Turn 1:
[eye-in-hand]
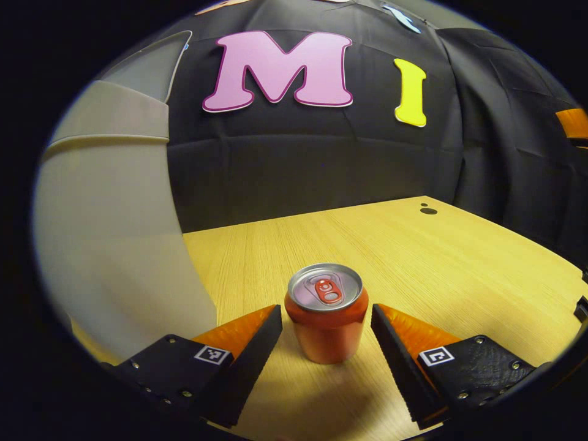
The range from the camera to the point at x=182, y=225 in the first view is 478 mm.
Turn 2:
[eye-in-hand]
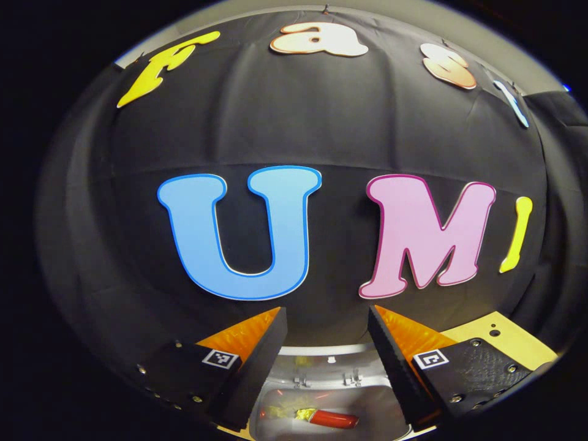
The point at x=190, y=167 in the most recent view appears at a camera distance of 350 mm.
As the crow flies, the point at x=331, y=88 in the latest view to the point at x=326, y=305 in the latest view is 540 mm.
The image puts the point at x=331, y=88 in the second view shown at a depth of 309 mm.
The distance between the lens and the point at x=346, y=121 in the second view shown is 323 mm.
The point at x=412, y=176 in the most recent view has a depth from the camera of 328 mm.
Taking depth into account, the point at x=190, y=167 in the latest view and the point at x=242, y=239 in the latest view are 201 mm apart.
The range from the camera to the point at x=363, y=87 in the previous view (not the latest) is 382 mm.
